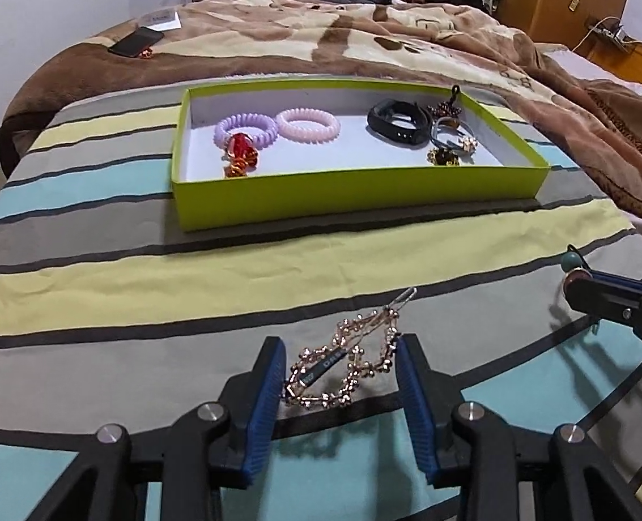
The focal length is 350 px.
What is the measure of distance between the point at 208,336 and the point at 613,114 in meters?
1.079

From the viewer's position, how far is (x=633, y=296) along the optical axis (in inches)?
4.67

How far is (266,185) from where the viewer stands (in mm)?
178

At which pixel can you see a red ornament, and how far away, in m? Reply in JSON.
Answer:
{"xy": [240, 149], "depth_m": 0.222}

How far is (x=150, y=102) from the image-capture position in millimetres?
307

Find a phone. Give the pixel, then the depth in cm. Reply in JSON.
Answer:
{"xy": [137, 42], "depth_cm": 62.1}

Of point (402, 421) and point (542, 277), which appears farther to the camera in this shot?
point (542, 277)

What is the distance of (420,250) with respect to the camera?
7.67 inches

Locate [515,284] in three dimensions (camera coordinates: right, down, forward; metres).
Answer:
(0.116, 0.015, 0.185)

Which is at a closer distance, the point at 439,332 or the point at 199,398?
the point at 199,398

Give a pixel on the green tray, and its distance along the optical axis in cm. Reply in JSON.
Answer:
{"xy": [361, 200], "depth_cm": 20.6}

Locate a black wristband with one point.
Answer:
(398,124)

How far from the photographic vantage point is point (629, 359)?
0.150 metres

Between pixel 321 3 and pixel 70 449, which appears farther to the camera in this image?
pixel 321 3

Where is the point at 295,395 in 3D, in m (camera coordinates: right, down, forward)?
(-0.009, 0.048, 0.117)

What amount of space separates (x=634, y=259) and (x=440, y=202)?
0.652ft

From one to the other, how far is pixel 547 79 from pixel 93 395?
127.2 cm

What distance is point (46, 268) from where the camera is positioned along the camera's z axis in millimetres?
158

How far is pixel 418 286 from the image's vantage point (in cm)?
17.7

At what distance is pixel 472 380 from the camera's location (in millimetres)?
143

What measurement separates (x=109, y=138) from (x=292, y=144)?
16.8cm

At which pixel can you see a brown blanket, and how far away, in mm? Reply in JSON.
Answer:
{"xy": [344, 30], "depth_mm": 768}

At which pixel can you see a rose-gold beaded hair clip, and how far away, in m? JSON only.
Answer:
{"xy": [327, 367], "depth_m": 0.119}
